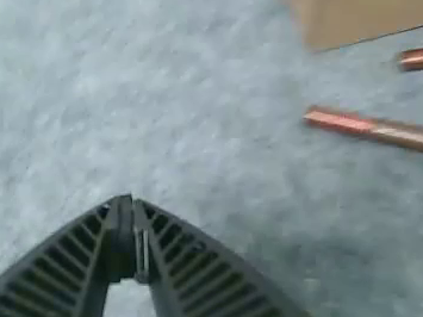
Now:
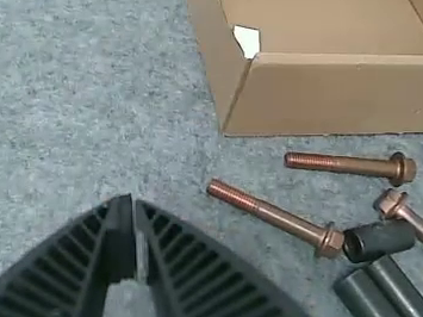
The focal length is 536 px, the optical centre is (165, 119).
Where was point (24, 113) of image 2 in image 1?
[72, 81]
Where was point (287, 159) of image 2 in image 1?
[402, 60]
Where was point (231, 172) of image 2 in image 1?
[330, 93]
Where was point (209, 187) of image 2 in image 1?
[305, 118]
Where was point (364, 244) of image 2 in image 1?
out of view
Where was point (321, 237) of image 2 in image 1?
out of view
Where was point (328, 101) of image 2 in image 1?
out of view
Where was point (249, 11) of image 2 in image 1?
out of view
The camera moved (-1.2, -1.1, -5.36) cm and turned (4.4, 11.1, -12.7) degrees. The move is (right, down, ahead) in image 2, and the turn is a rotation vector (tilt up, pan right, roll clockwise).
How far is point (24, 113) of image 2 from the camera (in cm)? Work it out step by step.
In image 1: (72, 81)
Lens distortion: small
With the camera's turn undone = (72, 81) rotated by (-4.4, -11.1, 12.7) degrees = (-32, 89)
Disparity in x = -32 − 24 = -56 px
Pixels from centre = -32 − 165 = -197 px
Depth = (focal length × move right − pixels from centre × move ahead) / disparity = (536 × (-1.2) − (-197) × (-5.36)) / (-56) = (-643.2 − 1055.92) / (-56) = -1699.12 / (-56) = 30.3 cm
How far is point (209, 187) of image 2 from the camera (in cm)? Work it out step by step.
In image 1: (305, 118)
Lens distortion: small
With the camera's turn undone = (305, 118) rotated by (-4.4, -11.1, 12.7) degrees = (192, 177)
Disparity in x = 192 − 209 = -17 px
Pixels from centre = 192 − 165 = 27 px
Depth = (focal length × move right − pixels from centre × move ahead) / disparity = (536 × (-1.2) − 27 × (-5.36)) / (-17) = (-643.2 − (-144.72)) / (-17) = -498.48 / (-17) = 29.3 cm
